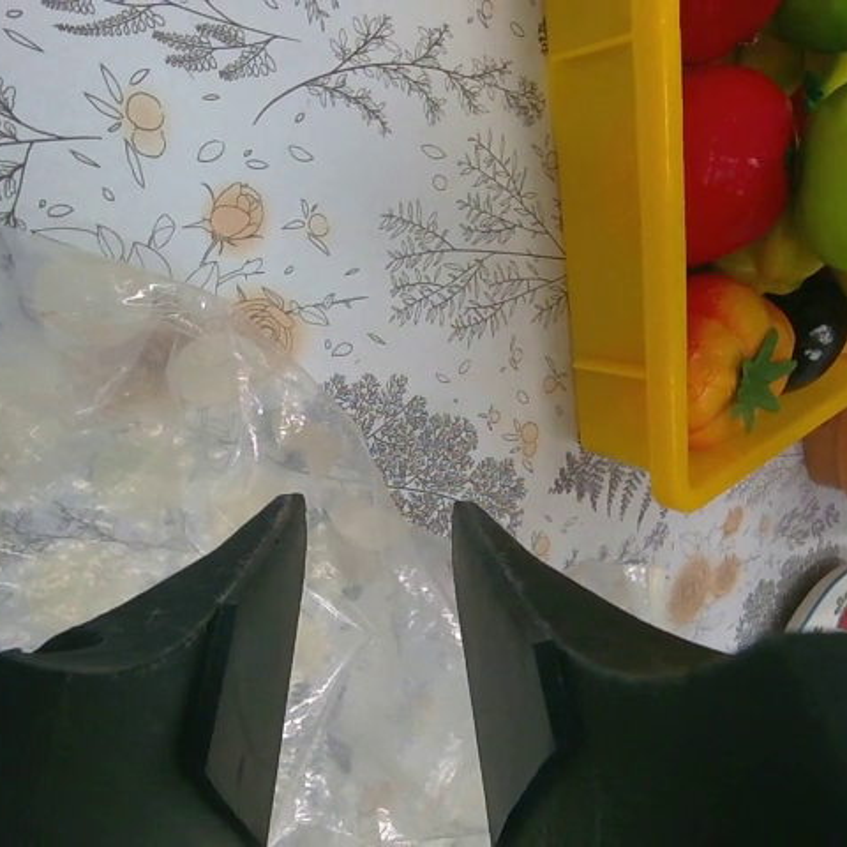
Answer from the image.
Operator: From the tips of the fingers, how far is it to the yellow tray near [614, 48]?
Robot: It measures 19.7 cm.
